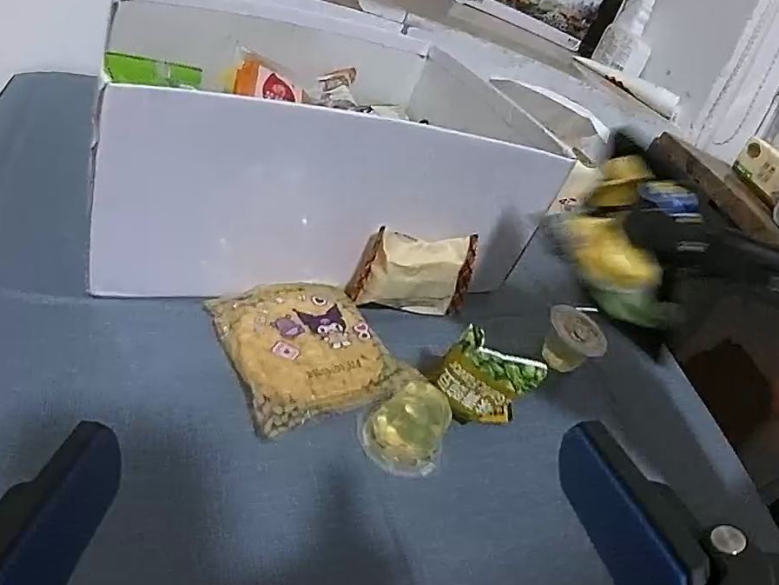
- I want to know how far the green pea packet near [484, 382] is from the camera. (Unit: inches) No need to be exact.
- Maybe 10 in.
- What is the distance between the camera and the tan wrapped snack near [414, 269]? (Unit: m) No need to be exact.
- I'd estimate 0.31 m.
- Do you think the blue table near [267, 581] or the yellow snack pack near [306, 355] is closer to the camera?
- It's the blue table.
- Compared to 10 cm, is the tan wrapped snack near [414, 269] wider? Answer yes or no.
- no
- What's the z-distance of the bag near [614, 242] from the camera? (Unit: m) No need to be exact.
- I'd estimate 0.24 m.
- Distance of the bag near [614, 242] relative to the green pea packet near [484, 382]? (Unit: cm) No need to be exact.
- Roughly 10 cm in a straight line.
